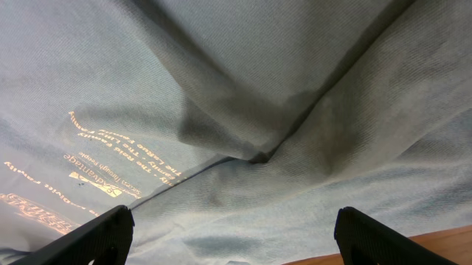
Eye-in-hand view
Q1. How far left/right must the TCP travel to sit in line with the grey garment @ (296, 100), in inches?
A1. right by 1.2

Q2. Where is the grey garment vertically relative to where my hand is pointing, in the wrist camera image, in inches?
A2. up by 1.5

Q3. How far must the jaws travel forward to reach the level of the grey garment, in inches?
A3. 1.5

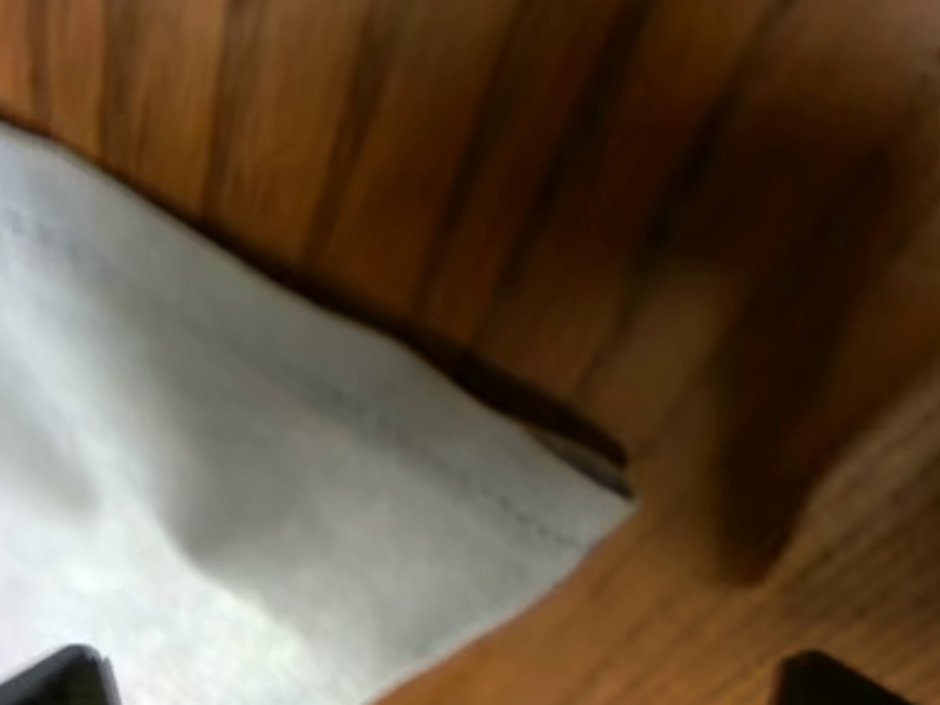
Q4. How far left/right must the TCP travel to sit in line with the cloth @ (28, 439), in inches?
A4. left by 2.2

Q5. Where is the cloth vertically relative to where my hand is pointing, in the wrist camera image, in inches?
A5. up by 0.8

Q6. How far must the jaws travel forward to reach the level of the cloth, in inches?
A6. 0.9

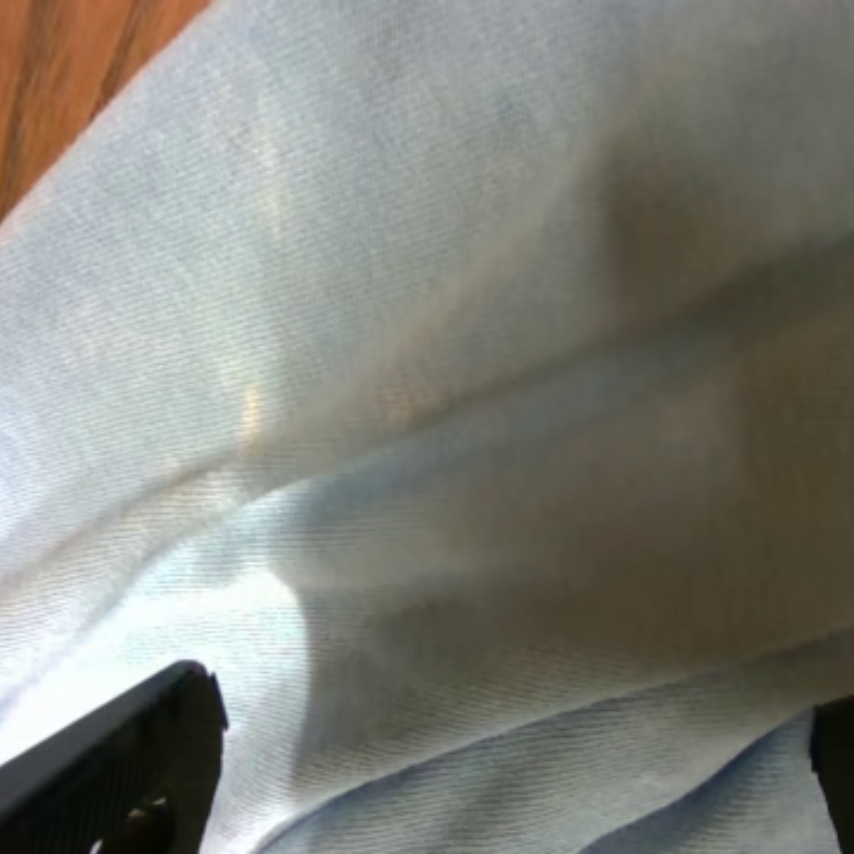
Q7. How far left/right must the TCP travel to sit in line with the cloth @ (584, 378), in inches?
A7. right by 0.3

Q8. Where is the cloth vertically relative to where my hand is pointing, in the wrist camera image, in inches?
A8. up by 1.5

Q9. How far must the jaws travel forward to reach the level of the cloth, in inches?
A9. 0.6

